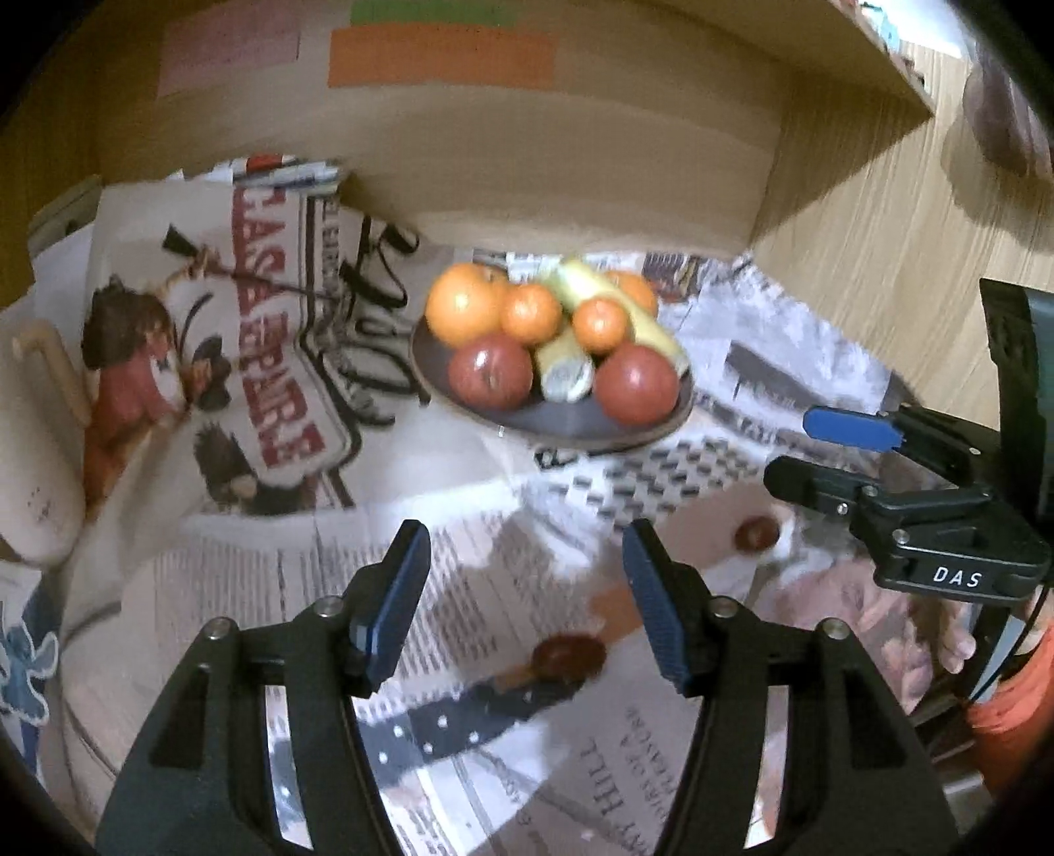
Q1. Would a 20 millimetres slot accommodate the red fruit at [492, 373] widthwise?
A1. No

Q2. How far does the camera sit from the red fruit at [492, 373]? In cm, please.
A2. 21.0 centimetres or so.

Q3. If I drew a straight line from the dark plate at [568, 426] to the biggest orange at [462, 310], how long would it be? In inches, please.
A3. About 3.7 inches apart.

